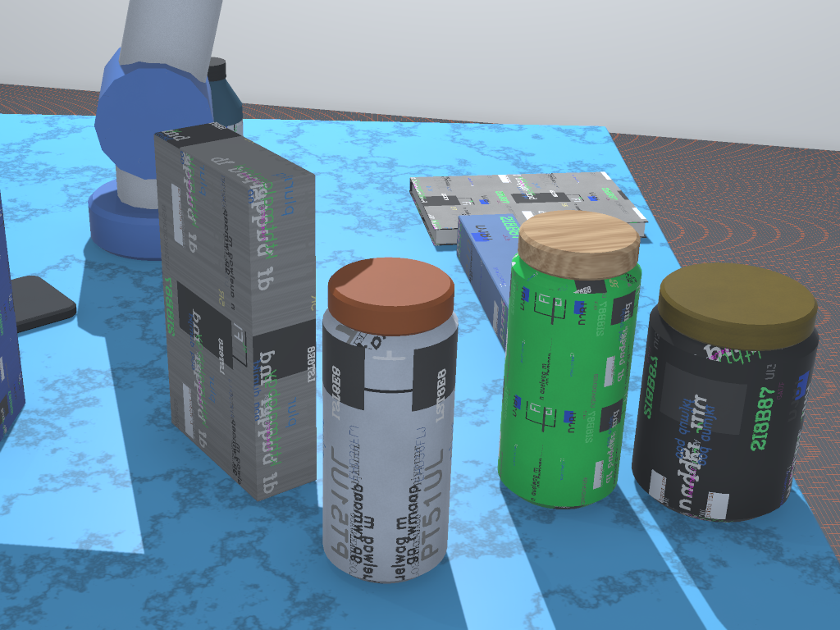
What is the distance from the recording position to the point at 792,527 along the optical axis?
2.257 feet

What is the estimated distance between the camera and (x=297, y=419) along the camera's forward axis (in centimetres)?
68.8

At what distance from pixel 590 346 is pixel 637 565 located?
0.12 meters

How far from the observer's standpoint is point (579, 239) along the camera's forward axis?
2.109 ft

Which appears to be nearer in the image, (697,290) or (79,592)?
(79,592)

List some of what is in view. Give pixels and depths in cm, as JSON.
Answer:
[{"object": "book", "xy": [516, 198], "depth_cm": 108.5}]

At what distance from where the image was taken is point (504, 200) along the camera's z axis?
1.08 meters

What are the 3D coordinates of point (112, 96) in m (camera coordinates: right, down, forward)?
(-0.223, -0.159, 0.925)

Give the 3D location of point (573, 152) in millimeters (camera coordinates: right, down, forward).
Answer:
(151, -160, 1249)

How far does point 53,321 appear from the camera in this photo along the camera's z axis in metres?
0.88

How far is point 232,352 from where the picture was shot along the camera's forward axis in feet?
2.20

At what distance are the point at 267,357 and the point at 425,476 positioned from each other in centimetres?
11.2

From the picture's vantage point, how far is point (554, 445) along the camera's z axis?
0.67 metres

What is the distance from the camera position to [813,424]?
7.589 feet

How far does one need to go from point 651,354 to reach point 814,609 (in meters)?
0.15

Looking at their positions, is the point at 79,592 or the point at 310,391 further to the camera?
the point at 310,391

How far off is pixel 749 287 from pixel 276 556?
0.28m

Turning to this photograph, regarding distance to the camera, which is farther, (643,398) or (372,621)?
(643,398)
